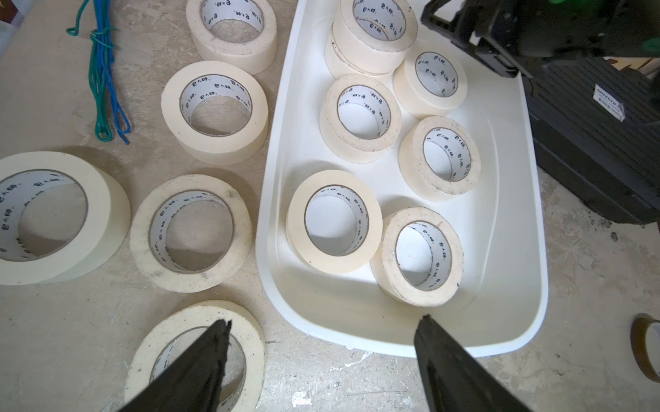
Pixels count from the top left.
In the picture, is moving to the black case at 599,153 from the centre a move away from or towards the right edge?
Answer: towards
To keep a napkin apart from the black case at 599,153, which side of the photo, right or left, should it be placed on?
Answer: left
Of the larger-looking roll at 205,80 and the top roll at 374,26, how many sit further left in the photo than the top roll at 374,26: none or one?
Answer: one
